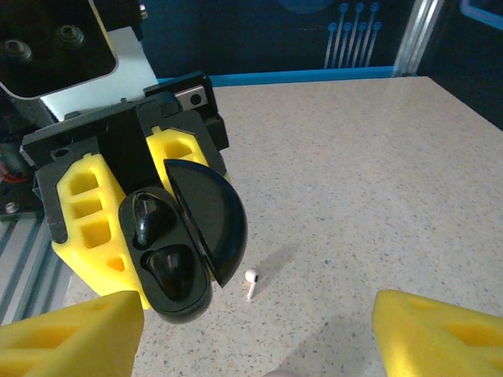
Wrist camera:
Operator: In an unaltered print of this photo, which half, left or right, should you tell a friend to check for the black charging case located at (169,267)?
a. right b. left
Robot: b. left
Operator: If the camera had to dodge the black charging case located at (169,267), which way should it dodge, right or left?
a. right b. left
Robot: a. right
